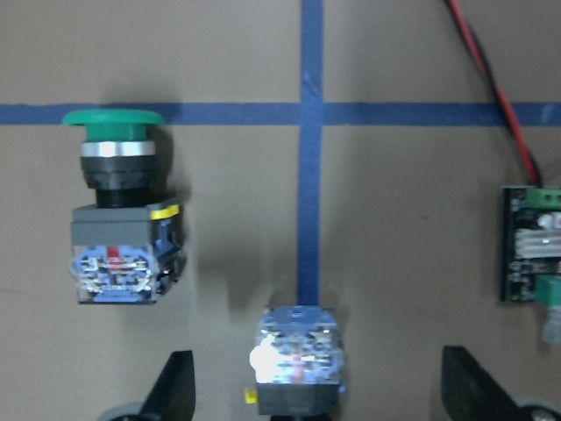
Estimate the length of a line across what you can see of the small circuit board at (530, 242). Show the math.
Real span: about 4.9 cm
Opposite edges: (529, 301), (531, 187)
Span in the image = sqrt((531 - 529)^2 + (301 - 187)^2) = 114 px
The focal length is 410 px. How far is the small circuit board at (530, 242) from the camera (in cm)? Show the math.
Distance = focal length * real span / span in the image = 410 * 4.9 / 114 = 17.6 cm
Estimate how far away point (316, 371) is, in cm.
15.9
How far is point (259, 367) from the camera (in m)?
0.161
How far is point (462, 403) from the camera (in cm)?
12.8
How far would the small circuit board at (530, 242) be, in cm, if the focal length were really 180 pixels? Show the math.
Distance = focal length * real span / span in the image = 180 * 4.9 / 114 = 7.7 cm
